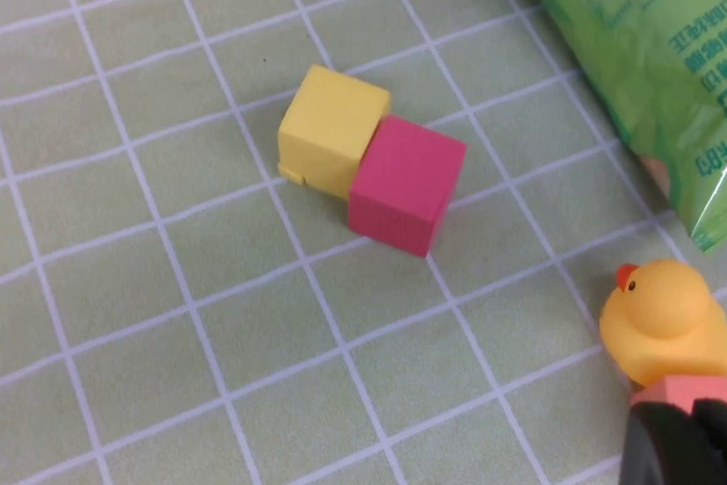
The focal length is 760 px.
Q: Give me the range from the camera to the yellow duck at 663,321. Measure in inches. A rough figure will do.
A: roughly 11 inches
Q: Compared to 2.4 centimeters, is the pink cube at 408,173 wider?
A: yes
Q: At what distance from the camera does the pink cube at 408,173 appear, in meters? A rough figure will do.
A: roughly 0.30 meters
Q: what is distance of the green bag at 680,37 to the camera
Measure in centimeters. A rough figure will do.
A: roughly 31 centimeters
